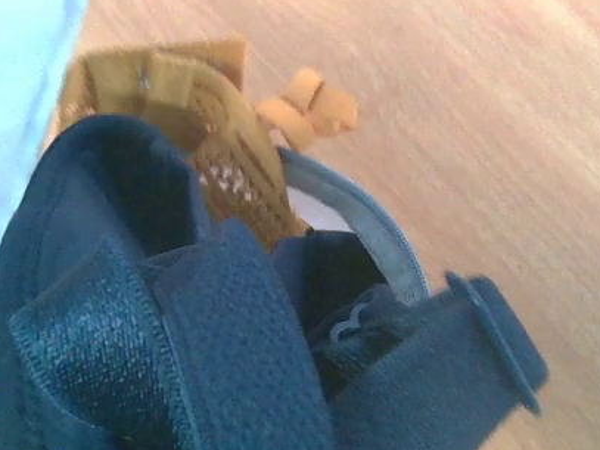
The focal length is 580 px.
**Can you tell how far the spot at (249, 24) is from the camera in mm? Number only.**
329

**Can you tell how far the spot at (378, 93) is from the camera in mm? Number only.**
316

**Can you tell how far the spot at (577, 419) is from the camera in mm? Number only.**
265

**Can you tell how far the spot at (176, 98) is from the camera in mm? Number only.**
139

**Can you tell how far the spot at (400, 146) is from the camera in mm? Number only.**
306

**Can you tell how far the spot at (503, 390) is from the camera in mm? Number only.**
85

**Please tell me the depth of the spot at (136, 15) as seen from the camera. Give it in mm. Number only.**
330

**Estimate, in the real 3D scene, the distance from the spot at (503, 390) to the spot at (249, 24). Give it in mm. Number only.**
285

